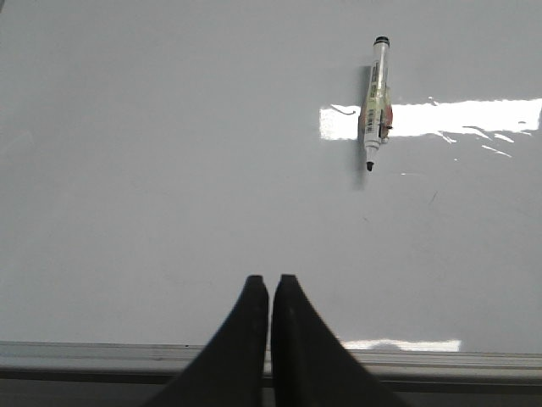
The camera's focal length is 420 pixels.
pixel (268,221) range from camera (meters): 0.359
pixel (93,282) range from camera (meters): 0.340
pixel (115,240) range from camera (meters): 0.353
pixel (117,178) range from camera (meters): 0.376
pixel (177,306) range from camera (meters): 0.332
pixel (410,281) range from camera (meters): 0.338
